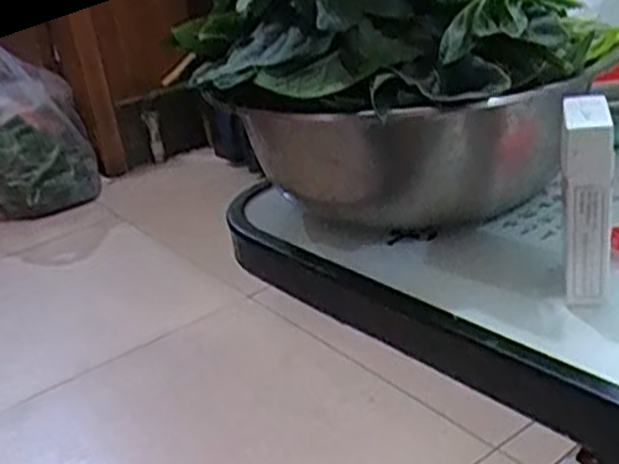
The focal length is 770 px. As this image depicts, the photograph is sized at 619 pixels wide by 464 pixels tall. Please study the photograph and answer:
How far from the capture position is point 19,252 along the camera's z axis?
184.4cm

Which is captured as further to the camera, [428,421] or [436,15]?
[428,421]

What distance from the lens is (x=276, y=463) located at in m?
1.057

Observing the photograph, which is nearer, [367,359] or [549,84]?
[549,84]

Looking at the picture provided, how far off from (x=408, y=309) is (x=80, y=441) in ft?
2.689

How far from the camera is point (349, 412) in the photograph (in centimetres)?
110.6

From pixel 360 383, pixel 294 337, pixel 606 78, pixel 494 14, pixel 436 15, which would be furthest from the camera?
pixel 294 337

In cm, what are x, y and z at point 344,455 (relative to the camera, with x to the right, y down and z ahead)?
(4.7, 30.3, 104.0)

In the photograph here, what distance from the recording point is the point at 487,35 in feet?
1.360

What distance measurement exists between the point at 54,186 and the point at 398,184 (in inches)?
68.16

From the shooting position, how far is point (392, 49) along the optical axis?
0.454m

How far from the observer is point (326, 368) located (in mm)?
1177

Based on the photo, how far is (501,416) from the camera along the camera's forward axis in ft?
3.353

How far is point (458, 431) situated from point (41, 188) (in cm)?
142.7

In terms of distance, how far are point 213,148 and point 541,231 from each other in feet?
6.327

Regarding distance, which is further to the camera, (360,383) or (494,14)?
(360,383)

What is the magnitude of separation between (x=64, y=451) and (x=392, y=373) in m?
0.476

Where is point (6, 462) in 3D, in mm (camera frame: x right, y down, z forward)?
(-432, 329, 1123)

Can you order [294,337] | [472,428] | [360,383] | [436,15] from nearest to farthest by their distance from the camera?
1. [436,15]
2. [472,428]
3. [360,383]
4. [294,337]

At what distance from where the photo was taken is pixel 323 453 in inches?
41.55

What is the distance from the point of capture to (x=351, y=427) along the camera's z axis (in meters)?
1.081

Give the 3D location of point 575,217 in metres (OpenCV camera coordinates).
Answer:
(0.133, -0.007, 0.382)

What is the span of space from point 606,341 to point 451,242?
0.494 ft
